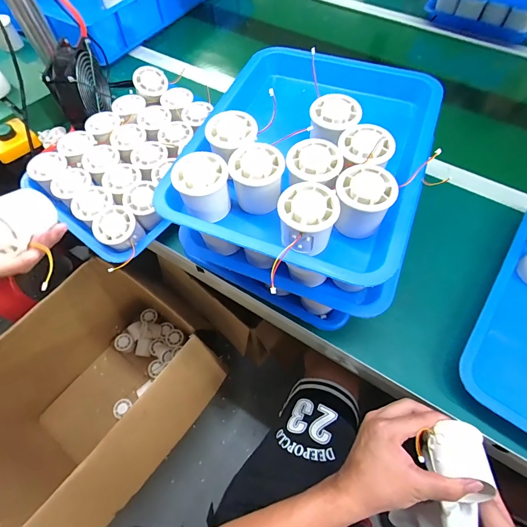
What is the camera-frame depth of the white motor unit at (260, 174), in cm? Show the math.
Edge pixels: (256, 142), (256, 215)
Real span parallel to the image plane: about 7.9 cm
Span in the image = 215 - 142 = 73 px
Focal length: about 320 px
Distance from the camera = focal length * real span / span in the image = 320 * 7.9 / 73 = 34.6 cm
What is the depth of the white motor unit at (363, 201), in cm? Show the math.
Edge pixels: (364, 163), (364, 238)
Real span parallel to the image plane: about 7.6 cm
Span in the image = 238 - 163 = 75 px
Distance from the camera = focal length * real span / span in the image = 320 * 7.6 / 75 = 32.4 cm
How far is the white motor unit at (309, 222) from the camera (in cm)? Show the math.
Edge pixels: (308, 182), (308, 255)
Real span parallel to the image plane: about 7.3 cm
Span in the image = 255 - 182 = 73 px
Distance from the camera = focal length * real span / span in the image = 320 * 7.3 / 73 = 32.0 cm
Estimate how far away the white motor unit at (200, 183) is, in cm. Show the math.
Edge pixels: (203, 151), (203, 220)
Real span parallel to the image plane: about 7.5 cm
Span in the image = 220 - 151 = 69 px
Distance from the camera = focal length * real span / span in the image = 320 * 7.5 / 69 = 34.8 cm
